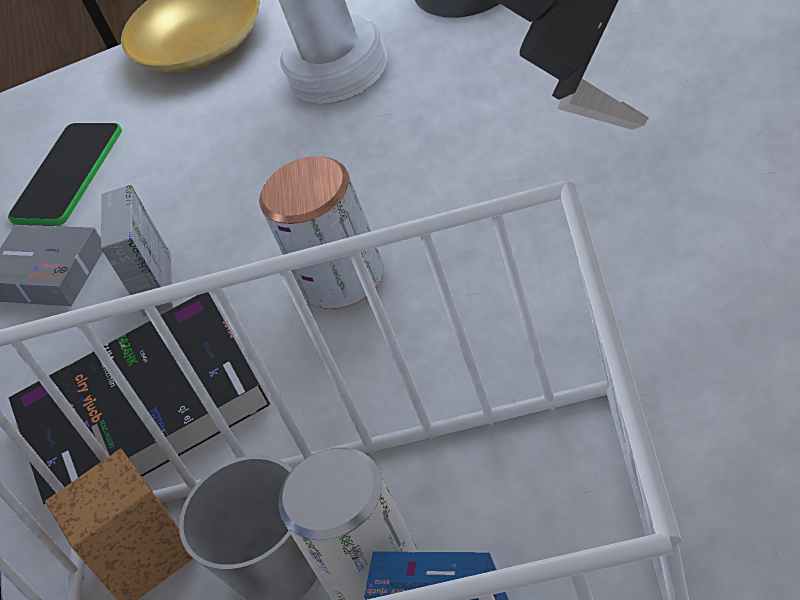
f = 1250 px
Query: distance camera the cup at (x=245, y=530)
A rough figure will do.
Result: It's about 35 inches away.
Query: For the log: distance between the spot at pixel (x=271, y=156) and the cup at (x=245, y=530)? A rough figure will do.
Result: I get 17 inches.
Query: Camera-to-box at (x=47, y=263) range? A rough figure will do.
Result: Depth: 44 inches.
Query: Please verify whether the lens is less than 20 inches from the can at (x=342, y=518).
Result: no
